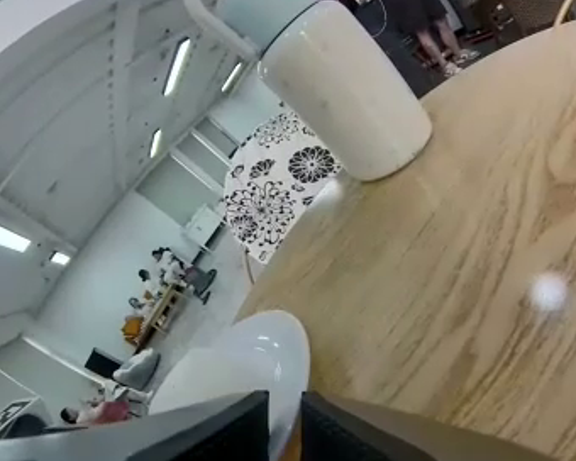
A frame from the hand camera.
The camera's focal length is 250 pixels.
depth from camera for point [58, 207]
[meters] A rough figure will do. 3.1 m
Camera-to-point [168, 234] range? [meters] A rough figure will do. 4.8 m
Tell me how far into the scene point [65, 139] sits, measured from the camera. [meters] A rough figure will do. 2.4 m
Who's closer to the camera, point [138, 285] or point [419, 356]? point [419, 356]
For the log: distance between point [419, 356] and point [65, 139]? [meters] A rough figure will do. 3.7 m
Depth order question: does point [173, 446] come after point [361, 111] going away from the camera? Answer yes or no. no
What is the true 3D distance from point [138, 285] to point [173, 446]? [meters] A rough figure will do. 5.2 m
